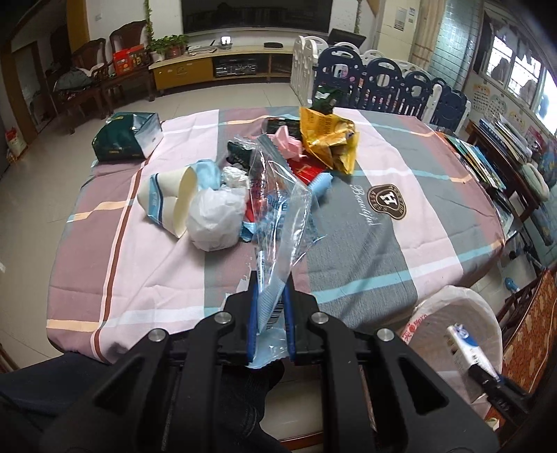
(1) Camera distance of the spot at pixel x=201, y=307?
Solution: Close to 22.1 centimetres.
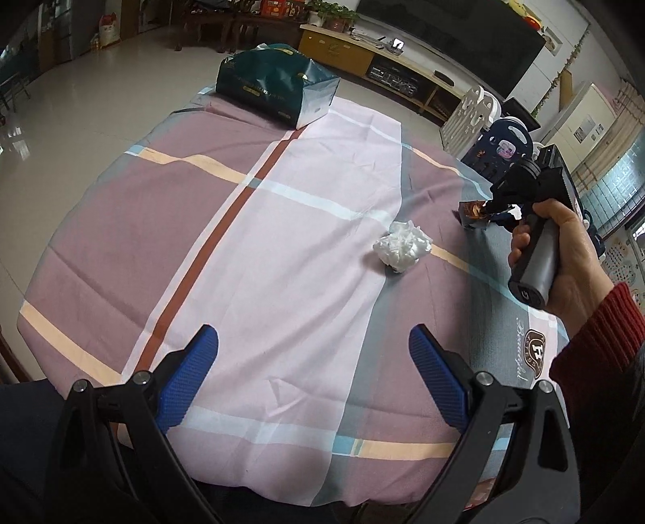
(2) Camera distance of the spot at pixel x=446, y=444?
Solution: Close to 15.1 centimetres.
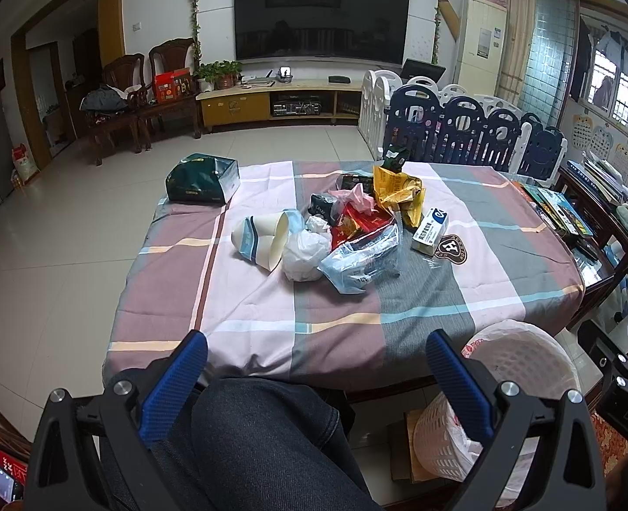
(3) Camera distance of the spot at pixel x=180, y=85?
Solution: Close to 187.3 centimetres.
